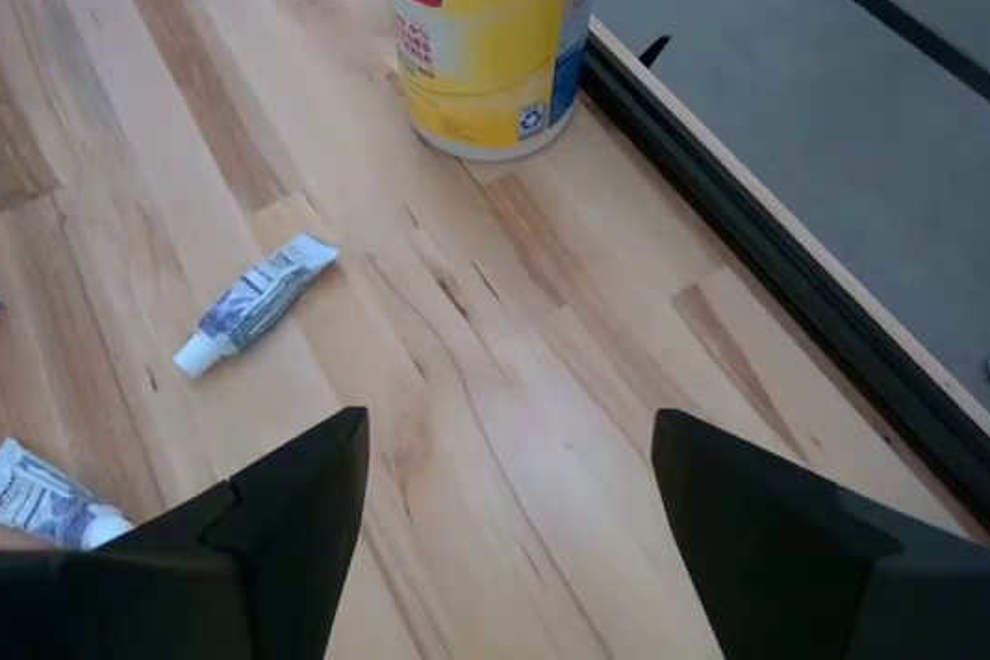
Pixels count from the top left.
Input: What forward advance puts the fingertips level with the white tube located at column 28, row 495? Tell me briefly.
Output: 142 mm or so.
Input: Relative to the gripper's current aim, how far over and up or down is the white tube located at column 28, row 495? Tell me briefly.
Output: Move 214 mm to the left and 119 mm down.
